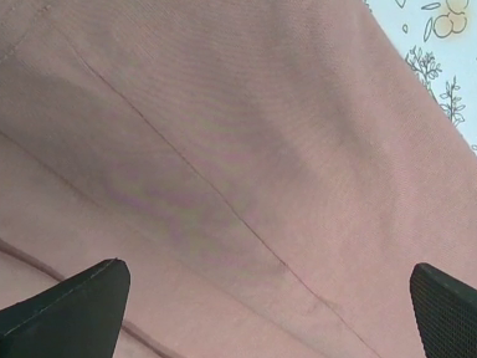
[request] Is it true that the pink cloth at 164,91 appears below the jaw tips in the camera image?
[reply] No.
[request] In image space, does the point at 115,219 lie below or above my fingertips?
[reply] In the image, the point at 115,219 is above the fingertips.
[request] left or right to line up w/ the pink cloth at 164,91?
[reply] Left, that's it.
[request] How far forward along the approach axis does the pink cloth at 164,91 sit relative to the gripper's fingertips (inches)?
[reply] 2.1 inches ahead.
